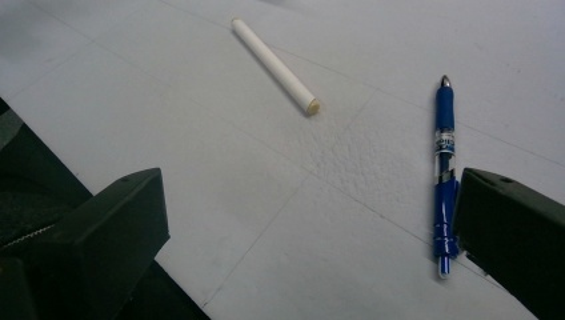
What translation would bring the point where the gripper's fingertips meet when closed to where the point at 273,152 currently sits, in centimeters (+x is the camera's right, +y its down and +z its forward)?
(-1.5, -1.2, 10.5)

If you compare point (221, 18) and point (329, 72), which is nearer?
point (329, 72)

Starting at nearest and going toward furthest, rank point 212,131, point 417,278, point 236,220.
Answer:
point 417,278, point 236,220, point 212,131

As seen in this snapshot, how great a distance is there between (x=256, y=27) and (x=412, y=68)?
15.9 centimetres

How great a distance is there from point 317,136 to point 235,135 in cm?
6.5

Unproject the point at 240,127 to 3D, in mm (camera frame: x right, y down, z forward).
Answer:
(-33, -26, 234)

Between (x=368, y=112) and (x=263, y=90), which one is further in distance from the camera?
(x=263, y=90)

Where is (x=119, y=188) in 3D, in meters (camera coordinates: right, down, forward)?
(-0.043, 0.008, 0.075)

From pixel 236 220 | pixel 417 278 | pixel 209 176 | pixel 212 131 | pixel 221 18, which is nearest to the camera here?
pixel 417 278

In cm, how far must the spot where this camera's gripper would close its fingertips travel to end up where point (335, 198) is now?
8.7

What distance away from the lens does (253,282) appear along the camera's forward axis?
17.2cm

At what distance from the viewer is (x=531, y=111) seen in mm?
206

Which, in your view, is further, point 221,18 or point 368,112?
point 221,18

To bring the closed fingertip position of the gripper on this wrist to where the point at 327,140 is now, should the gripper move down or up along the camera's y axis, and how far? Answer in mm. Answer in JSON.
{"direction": "up", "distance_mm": 21}

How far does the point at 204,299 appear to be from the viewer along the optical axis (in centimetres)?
17.1

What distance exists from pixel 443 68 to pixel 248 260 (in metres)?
0.21

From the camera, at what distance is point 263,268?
6.92 inches

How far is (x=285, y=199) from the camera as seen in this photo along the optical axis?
0.645 ft

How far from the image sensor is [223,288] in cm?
17.3

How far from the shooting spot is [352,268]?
0.17 metres

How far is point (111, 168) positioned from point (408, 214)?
0.733 feet

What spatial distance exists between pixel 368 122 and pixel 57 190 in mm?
260

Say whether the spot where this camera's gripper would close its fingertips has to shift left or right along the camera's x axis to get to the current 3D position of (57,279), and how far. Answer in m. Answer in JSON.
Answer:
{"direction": "left", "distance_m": 0.051}

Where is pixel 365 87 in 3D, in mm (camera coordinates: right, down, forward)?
(69, -59, 238)

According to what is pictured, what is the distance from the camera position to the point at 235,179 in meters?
0.21

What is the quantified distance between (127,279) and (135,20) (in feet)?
1.17

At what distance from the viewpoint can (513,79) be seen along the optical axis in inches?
8.75
